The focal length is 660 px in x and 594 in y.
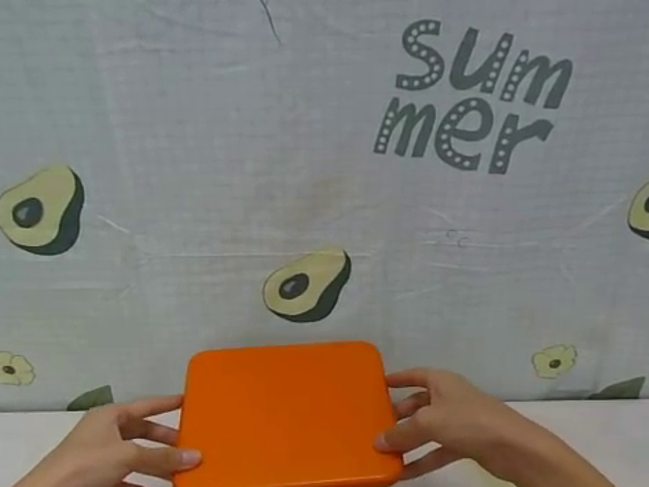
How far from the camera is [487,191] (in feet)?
2.054

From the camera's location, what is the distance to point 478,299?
687 mm

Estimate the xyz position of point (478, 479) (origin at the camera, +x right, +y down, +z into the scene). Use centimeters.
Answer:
(15.0, 25.2, 61.4)

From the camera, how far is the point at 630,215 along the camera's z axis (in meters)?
0.650

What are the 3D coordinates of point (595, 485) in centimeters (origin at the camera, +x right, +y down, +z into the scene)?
(16.9, 16.7, 39.5)

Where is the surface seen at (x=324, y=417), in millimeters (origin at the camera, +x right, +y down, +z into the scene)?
(0, 163, 541)

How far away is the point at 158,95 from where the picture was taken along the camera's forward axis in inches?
23.29

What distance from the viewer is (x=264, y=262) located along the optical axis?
67.5 centimetres

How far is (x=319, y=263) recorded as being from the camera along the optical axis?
0.670m

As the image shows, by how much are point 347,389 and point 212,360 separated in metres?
0.128

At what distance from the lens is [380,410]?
549 mm

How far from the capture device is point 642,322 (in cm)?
71.0

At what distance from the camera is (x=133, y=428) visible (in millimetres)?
514
